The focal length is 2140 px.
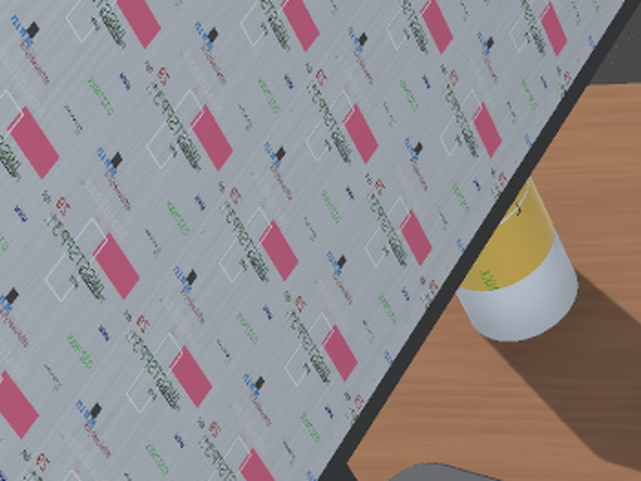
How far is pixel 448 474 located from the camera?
1039 mm

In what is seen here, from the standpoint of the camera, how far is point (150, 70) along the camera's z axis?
74.6 cm

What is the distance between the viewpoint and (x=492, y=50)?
2.980 feet

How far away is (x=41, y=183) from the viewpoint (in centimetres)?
71.4

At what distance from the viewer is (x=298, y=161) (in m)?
0.818

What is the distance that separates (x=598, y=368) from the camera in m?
1.061

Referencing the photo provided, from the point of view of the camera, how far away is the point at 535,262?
106.4 centimetres

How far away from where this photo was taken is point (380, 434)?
108.8cm
